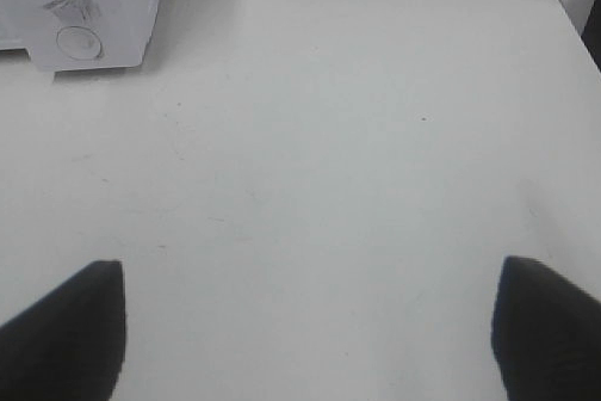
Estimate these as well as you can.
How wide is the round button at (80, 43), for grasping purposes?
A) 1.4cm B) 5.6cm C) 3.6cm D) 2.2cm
C
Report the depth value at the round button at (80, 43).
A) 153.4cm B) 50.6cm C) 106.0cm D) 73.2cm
B
